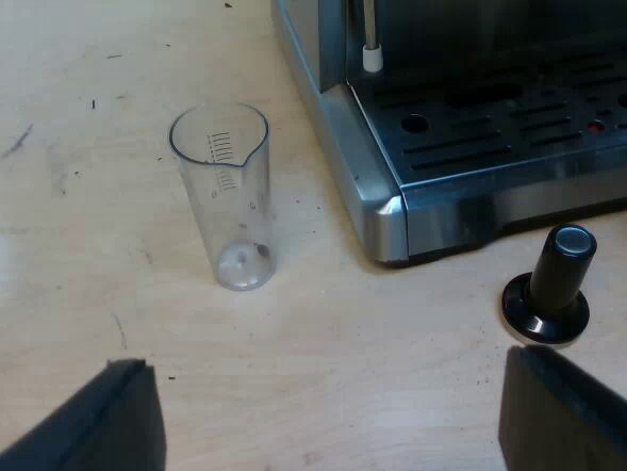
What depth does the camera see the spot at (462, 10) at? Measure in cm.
About 44.0 centimetres.

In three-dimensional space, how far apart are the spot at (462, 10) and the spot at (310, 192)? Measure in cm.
About 15.9 centimetres.

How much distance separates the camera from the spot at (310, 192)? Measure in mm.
About 464 millimetres.

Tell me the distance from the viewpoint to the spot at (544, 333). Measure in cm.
About 37.0 centimetres.

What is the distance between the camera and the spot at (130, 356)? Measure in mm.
About 380 millimetres.

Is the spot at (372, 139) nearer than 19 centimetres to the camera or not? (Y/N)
N.

